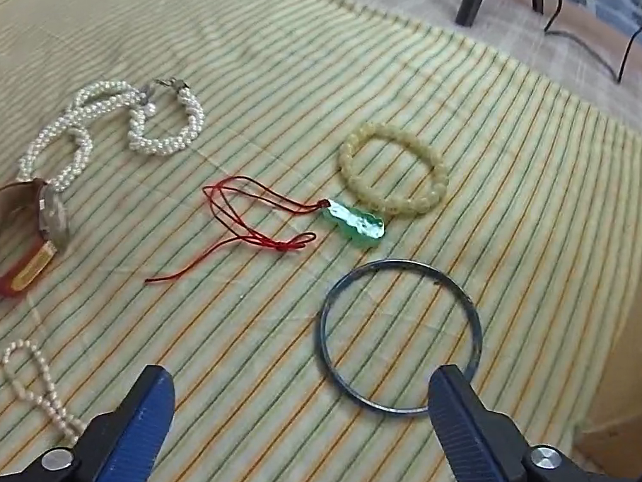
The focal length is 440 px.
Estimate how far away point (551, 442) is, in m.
0.150
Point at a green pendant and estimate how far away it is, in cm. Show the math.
Position in the image: (363, 228)
Opposite edges: (325, 214), (383, 235)
Size in the image = √((383 - 325)² + (235 - 214)²) = 62 px
True size ≈ 2.8 cm
Depth = focal length · true size / size in the image = 440 · 2.8 / 62 = 19.9 cm
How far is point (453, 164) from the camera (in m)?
0.226
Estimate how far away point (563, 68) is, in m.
0.304
